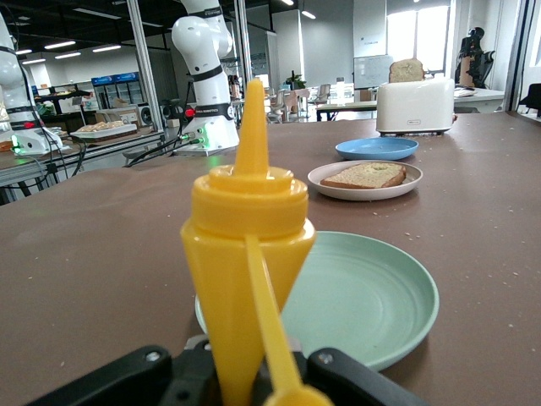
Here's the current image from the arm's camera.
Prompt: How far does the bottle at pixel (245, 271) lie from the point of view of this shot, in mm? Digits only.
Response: 91

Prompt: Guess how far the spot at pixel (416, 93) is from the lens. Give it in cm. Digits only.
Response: 99.7

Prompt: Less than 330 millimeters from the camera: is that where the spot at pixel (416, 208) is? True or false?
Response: false

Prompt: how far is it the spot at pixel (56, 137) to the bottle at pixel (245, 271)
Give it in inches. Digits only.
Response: 67.5

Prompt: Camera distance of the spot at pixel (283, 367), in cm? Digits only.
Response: 7.8

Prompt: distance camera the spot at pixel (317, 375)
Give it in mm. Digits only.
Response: 105

